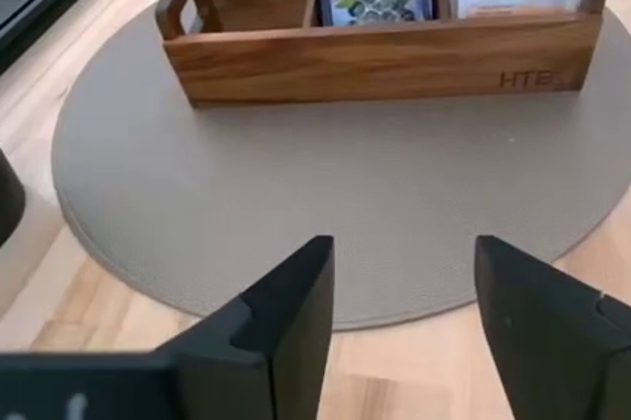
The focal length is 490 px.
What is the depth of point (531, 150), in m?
0.259
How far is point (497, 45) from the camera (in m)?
0.264
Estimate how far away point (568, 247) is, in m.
0.219
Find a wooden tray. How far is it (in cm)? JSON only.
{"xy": [260, 59], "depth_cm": 27.6}
